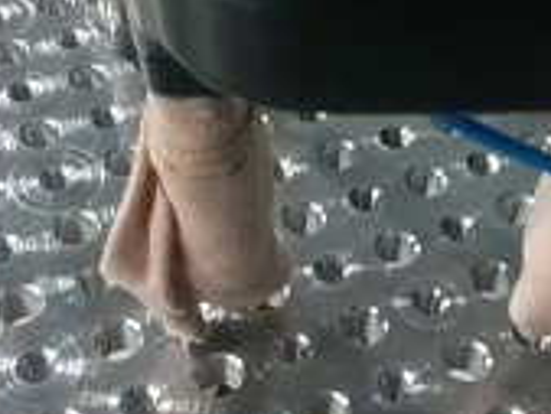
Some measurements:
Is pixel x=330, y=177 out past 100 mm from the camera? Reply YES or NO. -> YES.
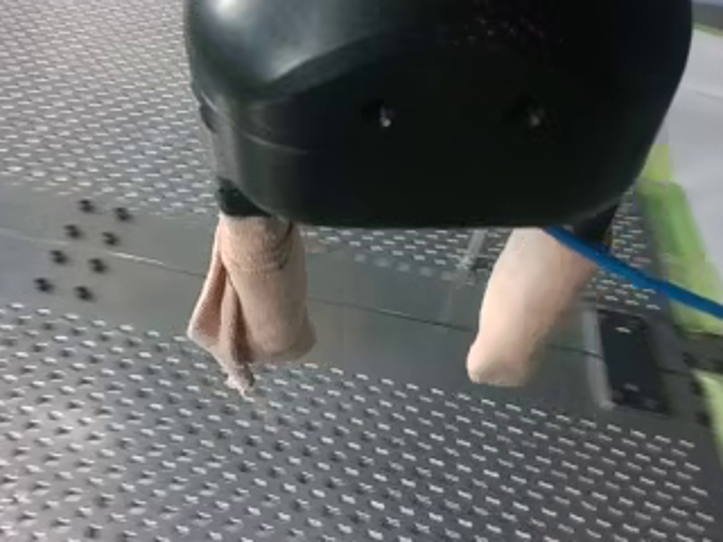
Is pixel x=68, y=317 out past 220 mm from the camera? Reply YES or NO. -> YES.
